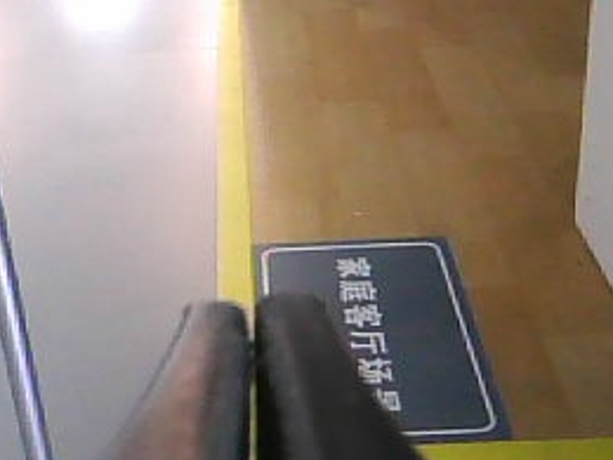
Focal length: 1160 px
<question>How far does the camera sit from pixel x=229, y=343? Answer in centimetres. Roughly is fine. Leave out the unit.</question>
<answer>10</answer>
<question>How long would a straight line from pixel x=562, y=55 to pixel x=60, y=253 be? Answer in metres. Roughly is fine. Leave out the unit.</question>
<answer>1.15</answer>
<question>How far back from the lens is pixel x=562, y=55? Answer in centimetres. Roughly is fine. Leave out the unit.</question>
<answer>243</answer>
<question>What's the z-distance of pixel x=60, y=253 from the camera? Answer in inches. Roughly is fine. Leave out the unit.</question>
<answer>74</answer>
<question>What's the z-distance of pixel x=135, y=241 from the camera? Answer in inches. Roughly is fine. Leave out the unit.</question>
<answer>75</answer>
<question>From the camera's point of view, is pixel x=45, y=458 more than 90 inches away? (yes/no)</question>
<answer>No.</answer>
